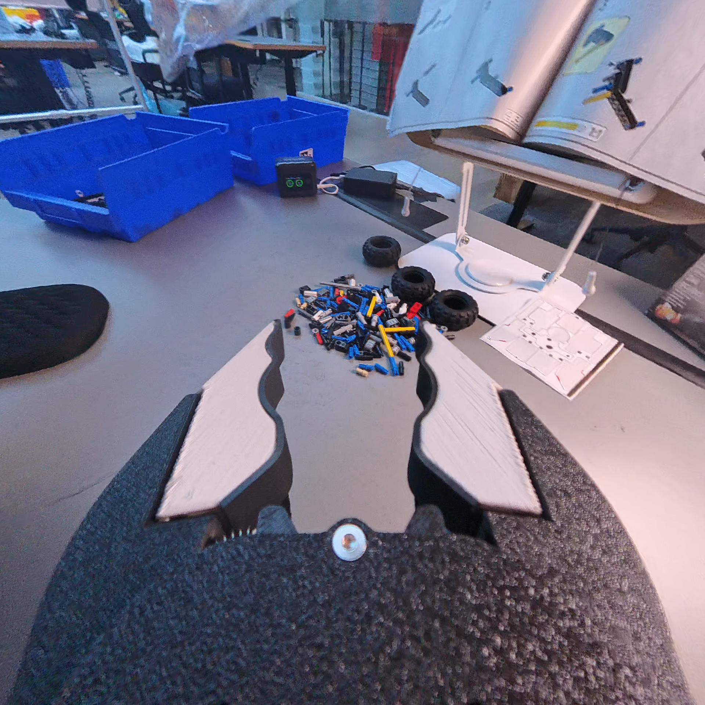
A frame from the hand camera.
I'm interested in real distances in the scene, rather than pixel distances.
The spot at (x=83, y=196) lies at a distance from the spot at (x=626, y=247) of about 2761 mm.
The spot at (x=169, y=472) lies at a distance from the spot at (x=162, y=202) of about 549 mm.
The spot at (x=522, y=136) lies at a distance from the spot at (x=124, y=477) of about 375 mm.
Of the spot at (x=83, y=196) and the spot at (x=522, y=136), the more distant from the viewpoint is the spot at (x=83, y=196).
The z-distance from the camera to the spot at (x=213, y=380) is 95 mm.
